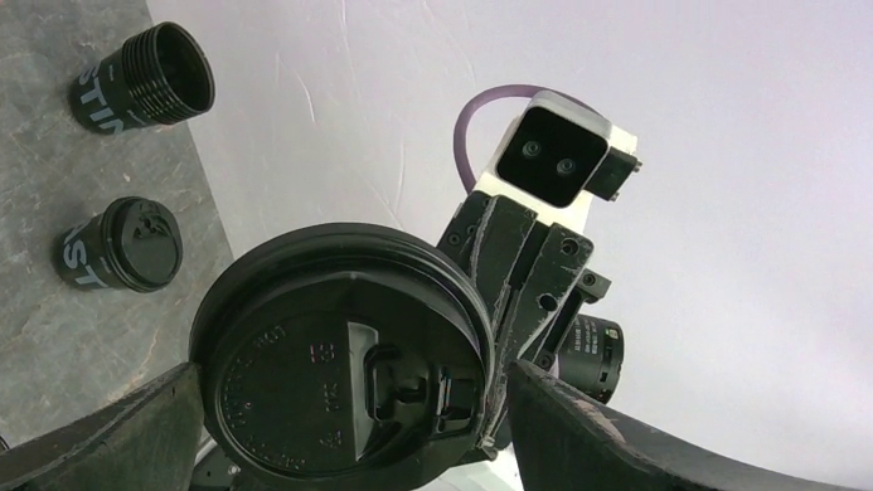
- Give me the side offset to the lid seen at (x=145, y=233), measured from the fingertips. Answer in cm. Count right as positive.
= -19.3
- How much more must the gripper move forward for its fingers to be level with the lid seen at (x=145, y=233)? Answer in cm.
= 28.8
